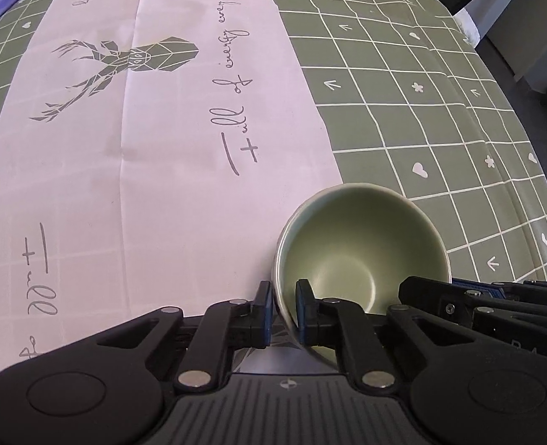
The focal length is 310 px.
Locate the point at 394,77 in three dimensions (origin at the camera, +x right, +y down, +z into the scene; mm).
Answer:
(121, -146, 275)

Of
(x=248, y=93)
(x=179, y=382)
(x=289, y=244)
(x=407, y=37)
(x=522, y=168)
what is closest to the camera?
(x=179, y=382)

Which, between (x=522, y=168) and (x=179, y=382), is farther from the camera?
(x=522, y=168)

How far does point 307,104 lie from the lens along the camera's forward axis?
9.50 inches

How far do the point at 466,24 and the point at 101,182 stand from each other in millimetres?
987

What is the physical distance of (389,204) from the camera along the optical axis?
0.530ft

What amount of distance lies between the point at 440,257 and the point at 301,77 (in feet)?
0.623

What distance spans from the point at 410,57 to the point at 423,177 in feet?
0.537

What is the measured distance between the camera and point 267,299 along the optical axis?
0.397 ft

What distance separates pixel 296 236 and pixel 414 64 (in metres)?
0.266

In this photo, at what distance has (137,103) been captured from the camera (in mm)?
219

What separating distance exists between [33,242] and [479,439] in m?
0.245

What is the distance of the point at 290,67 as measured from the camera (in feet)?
0.835

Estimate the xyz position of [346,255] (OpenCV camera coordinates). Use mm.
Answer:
(43, 20, 182)

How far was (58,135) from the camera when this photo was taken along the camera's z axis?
200mm

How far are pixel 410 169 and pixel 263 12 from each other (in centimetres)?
22.5

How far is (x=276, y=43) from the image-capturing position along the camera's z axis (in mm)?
265

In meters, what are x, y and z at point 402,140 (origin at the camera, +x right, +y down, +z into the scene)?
(0.110, -0.070, 0.246)

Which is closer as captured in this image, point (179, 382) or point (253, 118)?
point (179, 382)

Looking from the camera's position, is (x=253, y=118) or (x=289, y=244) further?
(x=253, y=118)

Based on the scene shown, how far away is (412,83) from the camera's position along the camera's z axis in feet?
0.908

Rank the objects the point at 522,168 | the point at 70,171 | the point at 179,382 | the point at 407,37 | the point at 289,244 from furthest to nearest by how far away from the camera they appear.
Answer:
the point at 407,37 → the point at 522,168 → the point at 70,171 → the point at 289,244 → the point at 179,382

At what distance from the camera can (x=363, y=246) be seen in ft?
0.586
